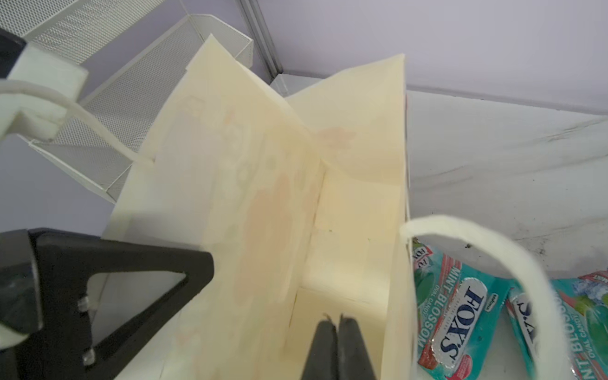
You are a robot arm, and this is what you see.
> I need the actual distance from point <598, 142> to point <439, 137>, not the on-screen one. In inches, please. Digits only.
9.3
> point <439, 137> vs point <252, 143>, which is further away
point <439, 137>
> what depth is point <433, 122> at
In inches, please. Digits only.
22.0
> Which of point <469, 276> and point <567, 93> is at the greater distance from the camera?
point <567, 93>
